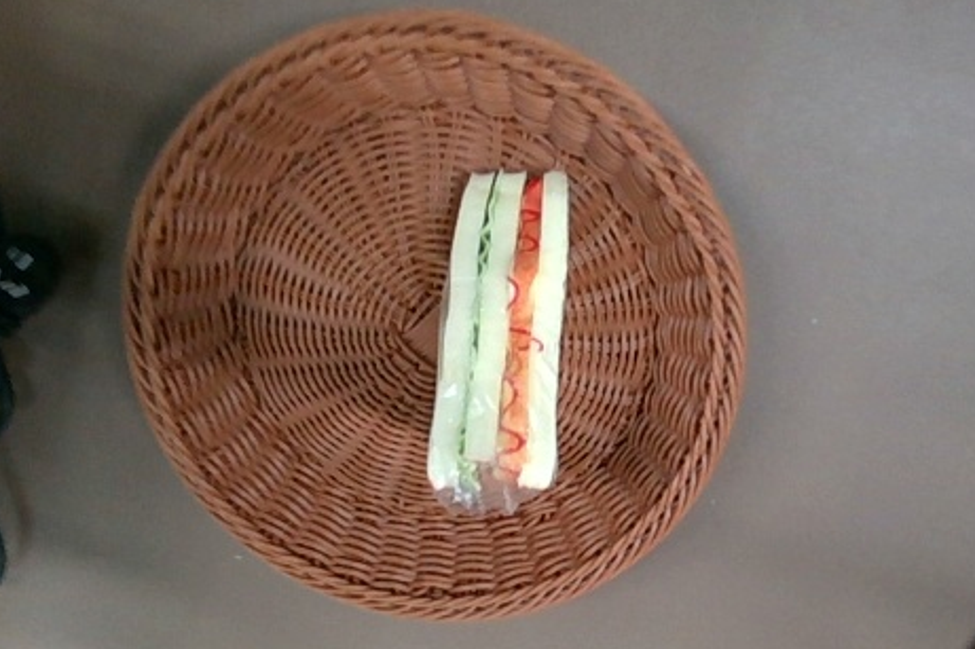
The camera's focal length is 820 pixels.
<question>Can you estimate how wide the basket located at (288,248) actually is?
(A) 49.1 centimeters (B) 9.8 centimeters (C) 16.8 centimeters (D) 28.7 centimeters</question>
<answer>D</answer>
